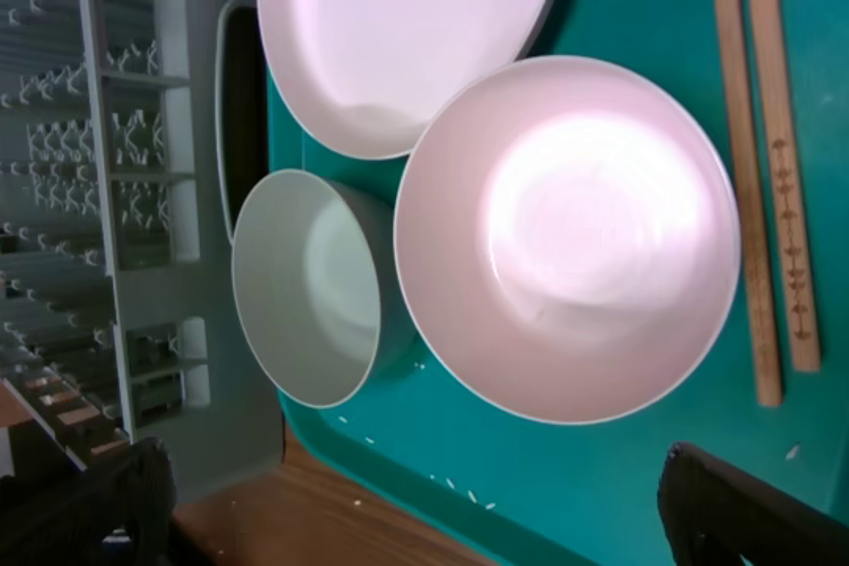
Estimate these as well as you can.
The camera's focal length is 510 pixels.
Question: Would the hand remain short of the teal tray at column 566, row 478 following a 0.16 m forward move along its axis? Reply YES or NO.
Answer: NO

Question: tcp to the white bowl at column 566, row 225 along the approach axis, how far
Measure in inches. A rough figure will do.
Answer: 5 in

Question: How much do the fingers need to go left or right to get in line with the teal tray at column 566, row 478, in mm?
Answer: right by 68 mm

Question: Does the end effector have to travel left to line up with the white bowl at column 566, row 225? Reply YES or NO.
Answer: NO

